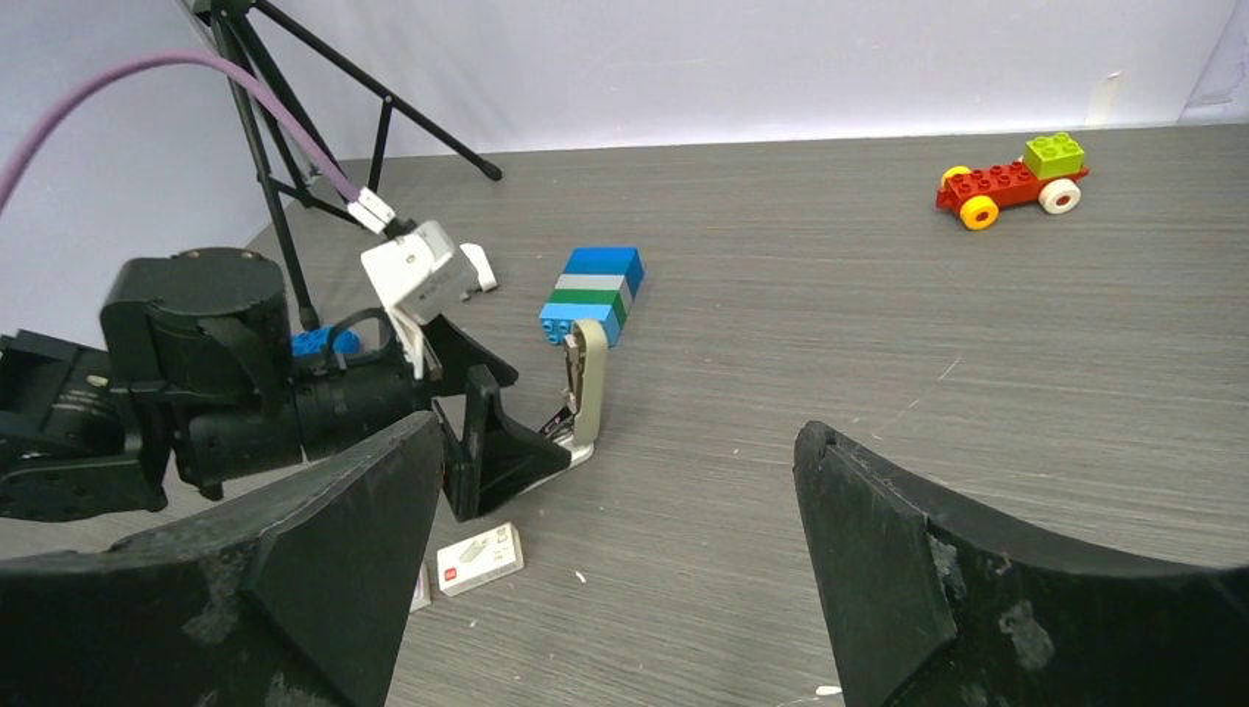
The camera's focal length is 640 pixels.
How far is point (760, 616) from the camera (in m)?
0.374
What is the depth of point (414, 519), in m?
0.128
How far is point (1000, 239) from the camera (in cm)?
52.6
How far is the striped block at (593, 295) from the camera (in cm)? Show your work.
Physical span ≈ 7.1 cm
Edge pixels: (558, 280), (629, 311)
Span in pixels = √((629 − 558)² + (311 − 280)²) = 77 px
Depth = focal length × physical span ÷ span in pixels = 640 × 7.1 ÷ 77 = 59.0 cm
